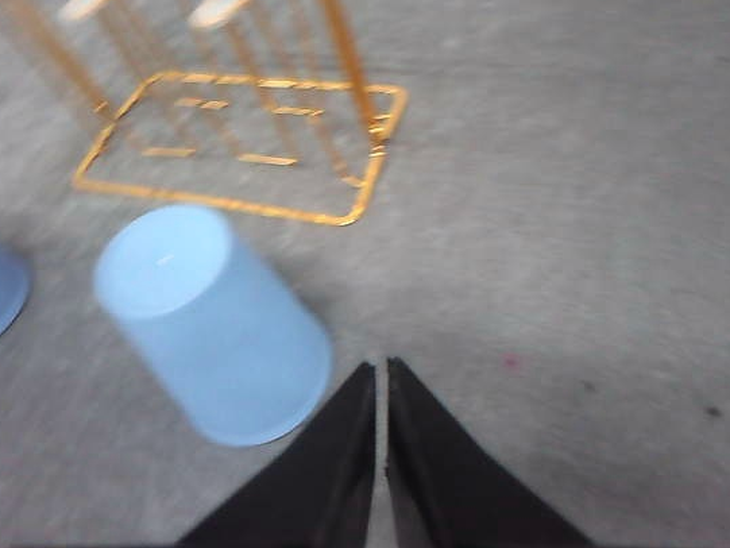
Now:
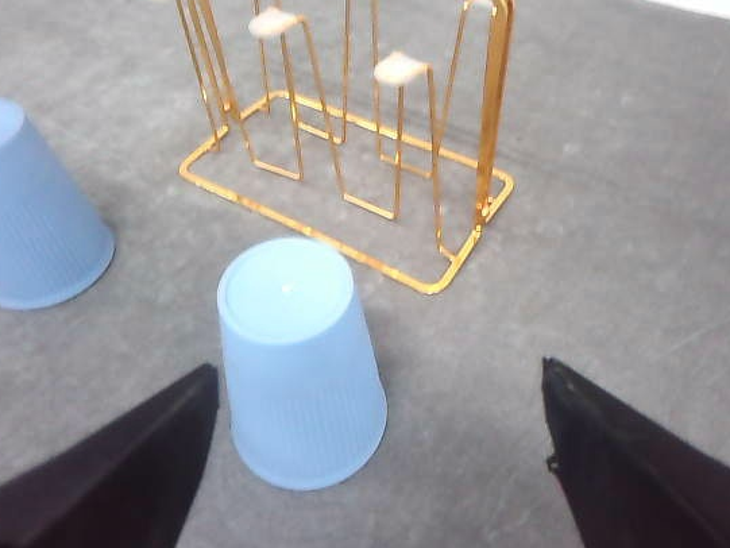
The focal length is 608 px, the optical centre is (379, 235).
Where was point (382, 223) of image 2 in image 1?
[285, 172]
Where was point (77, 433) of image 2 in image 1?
[39, 461]
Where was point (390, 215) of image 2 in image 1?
[289, 161]
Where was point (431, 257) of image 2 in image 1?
[340, 189]
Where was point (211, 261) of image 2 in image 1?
hidden
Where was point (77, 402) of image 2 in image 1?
[32, 433]
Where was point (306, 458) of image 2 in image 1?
[255, 412]
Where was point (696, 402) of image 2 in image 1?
[617, 246]
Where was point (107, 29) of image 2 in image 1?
out of view
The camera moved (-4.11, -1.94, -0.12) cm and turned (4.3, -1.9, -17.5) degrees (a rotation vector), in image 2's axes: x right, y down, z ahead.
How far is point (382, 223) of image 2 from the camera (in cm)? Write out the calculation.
Same point in image 1: (285, 172)
Lens distortion: small
Without the rotation = (285, 172) rotated by (-4.3, 1.9, 17.5) degrees = (322, 195)
Disparity in x = 322 − 382 = -60 px
Pixels from centre = 322 − 379 = -57 px
Depth = (focal length × move right − pixels from centre × move ahead) / disparity = (608 × (-4.11) − (-57) × (-0.12)) / (-60) = (-2498.88 − 6.84) / (-60) = -2505.72 / (-60) = 41.8 cm
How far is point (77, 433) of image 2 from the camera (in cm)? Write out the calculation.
Same point in image 1: (39, 461)
Lens distortion: small
Without the rotation = (39, 461) rotated by (-4.3, 1.9, 17.5) degrees = (-2, 397)
Disparity in x = -2 − 77 = -79 px
Pixels from centre = -2 − 379 = -381 px
Depth = (focal length × move right − pixels from centre × move ahead) / disparity = (608 × (-4.11) − (-381) × (-0.12)) / (-79) = (-2498.88 − 45.72) / (-79) = -2544.6 / (-79) = 32.2 cm
